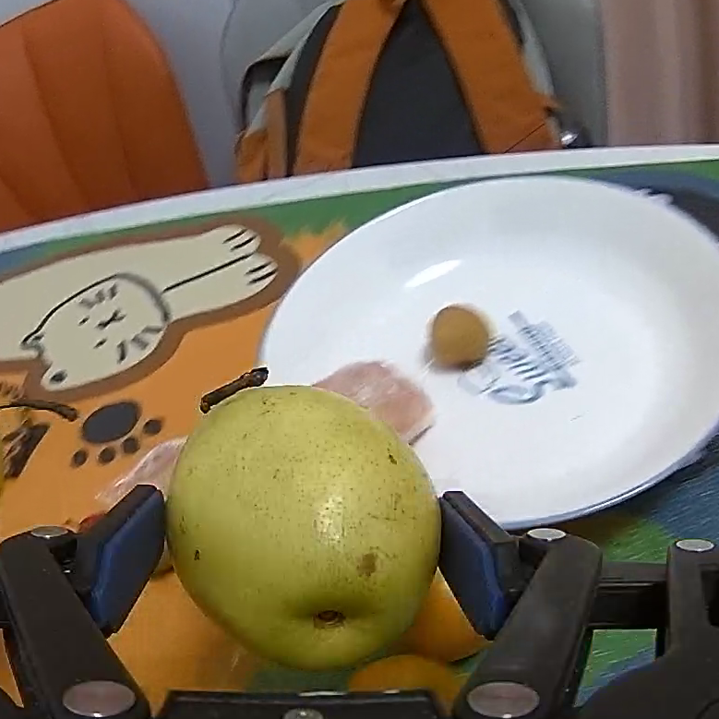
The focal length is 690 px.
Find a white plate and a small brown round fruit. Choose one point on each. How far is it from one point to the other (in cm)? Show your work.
White plate: at (617, 361), depth: about 27.3 cm
Small brown round fruit: at (459, 331), depth: about 29.1 cm
Gap in the image plane: about 6.9 cm
Depth gap = 29.1 - 27.3 = 1.8 cm
Total distance = sqrt(gap in the image plane^2 + depth gap^2) = sqrt(6.9^2 + 1.8^2) = 7.1 cm
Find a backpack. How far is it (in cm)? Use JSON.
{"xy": [423, 65], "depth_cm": 66.1}
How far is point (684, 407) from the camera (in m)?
0.225
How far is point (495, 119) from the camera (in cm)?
62.1
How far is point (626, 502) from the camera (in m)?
0.231
